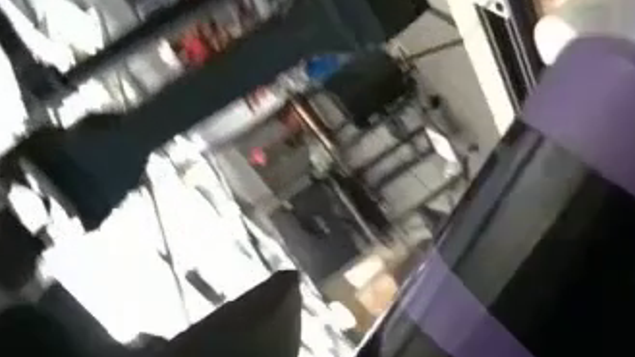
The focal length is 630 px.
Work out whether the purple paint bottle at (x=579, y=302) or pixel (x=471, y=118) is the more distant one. It's pixel (x=471, y=118).
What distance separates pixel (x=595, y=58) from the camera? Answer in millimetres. It's roughly 71 millimetres from the lens.
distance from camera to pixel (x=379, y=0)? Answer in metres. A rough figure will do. Roughly 0.47 metres from the viewpoint.
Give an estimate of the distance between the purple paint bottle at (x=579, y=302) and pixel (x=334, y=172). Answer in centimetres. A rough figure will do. About 462 centimetres, straight-line.
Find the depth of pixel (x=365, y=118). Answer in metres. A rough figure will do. It's 4.67 metres away.
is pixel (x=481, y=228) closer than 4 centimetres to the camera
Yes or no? no
